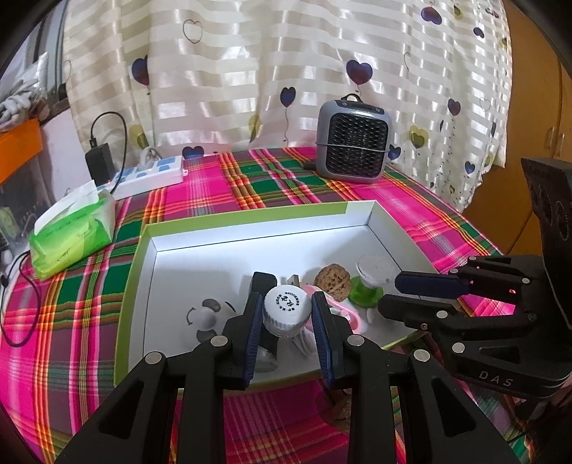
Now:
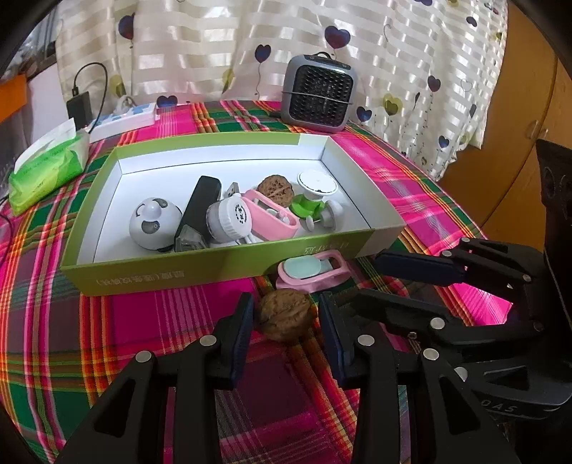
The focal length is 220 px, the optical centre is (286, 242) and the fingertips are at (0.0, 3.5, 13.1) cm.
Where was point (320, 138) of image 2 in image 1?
[366, 204]
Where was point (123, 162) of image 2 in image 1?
[156, 240]
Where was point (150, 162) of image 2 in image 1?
[187, 240]
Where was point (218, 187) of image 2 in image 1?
[275, 283]
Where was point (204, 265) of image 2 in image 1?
[277, 384]
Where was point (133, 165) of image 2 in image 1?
[168, 243]
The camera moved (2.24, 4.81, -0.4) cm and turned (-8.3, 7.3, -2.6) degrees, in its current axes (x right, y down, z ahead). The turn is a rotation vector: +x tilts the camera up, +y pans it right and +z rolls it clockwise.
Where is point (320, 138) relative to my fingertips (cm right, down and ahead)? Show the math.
In image 1: (366, 204)
Lens distortion: too large to triangulate
Depth by eye ≈ 23.3 cm
Right of the camera ≈ 3.9 cm
Down from the camera ≈ -12.0 cm
From the fingertips = (right, down, depth) - fingertips = (3.9, -12.0, 23.3) - (0.0, 3.5, 13.1) = (3.9, -15.5, 10.2) cm
Between the fingers? no
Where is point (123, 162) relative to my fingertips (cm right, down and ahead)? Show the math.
In image 1: (156, 240)
Lens distortion: too large to triangulate
Depth by eye ≈ 17.1 cm
Right of the camera ≈ -16.9 cm
Down from the camera ≈ -8.3 cm
From the fingertips = (right, down, depth) - fingertips = (-16.9, -8.3, 17.1) - (0.0, 3.5, 13.1) = (-16.9, -11.8, 4.0) cm
Between the fingers? no
